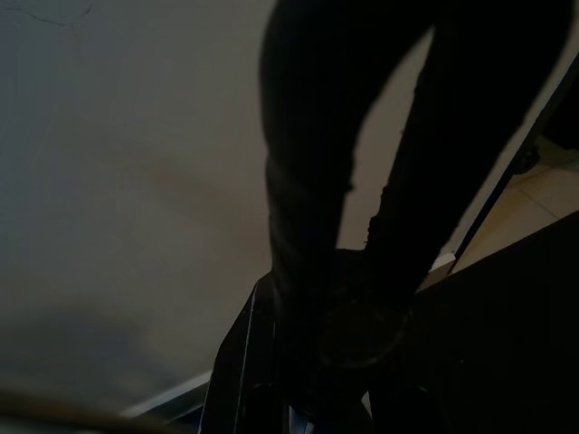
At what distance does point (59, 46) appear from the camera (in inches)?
10.05

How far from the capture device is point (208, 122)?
0.351m

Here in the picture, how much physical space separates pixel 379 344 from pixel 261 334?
2.3 cm

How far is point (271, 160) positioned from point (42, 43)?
0.898ft

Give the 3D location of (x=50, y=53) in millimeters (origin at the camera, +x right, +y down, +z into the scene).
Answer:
(-168, -111, 256)

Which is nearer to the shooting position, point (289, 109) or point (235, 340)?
point (289, 109)

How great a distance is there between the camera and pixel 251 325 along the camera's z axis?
0.076 metres

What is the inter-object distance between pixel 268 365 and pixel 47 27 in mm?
283

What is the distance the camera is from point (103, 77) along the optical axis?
28.1cm

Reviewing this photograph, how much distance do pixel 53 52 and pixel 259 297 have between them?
0.270 metres

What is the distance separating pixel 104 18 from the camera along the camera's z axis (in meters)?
0.256

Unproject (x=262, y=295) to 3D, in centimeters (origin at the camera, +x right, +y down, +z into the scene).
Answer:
(-0.6, 1.9, 8.3)

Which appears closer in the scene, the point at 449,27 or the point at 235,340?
the point at 449,27

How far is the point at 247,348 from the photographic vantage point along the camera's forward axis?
71 millimetres

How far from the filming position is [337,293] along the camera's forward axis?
0.065m

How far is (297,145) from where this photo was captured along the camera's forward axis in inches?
2.16

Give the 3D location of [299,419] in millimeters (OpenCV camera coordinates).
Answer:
(2, 43, 77)

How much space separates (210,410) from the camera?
0.206 feet
